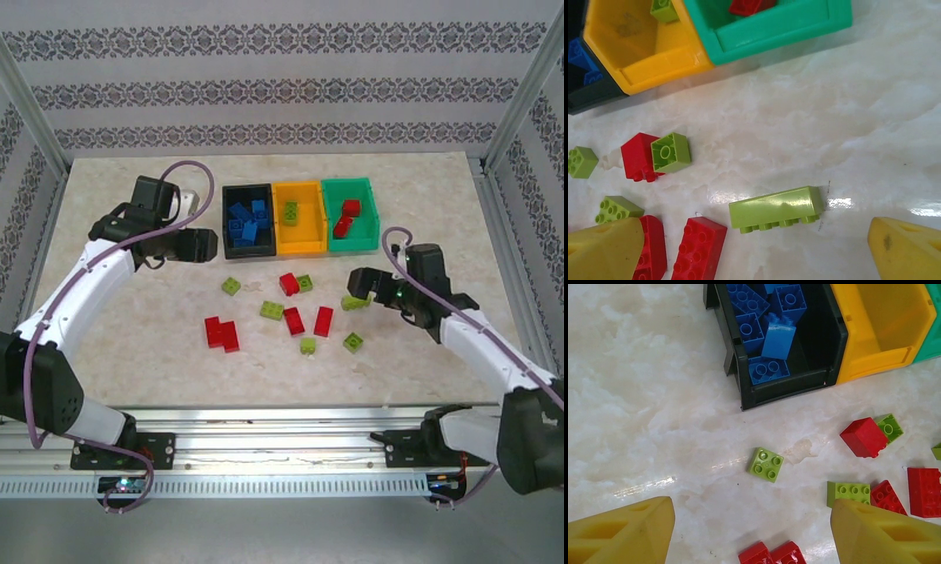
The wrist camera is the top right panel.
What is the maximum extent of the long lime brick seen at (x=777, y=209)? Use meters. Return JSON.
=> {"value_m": 0.074}
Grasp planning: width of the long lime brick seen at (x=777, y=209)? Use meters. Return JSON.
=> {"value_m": 0.024}
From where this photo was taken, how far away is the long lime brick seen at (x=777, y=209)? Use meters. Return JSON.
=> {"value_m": 0.158}
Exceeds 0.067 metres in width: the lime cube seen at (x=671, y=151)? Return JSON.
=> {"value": false}
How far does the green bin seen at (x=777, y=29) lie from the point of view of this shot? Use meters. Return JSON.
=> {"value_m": 0.180}
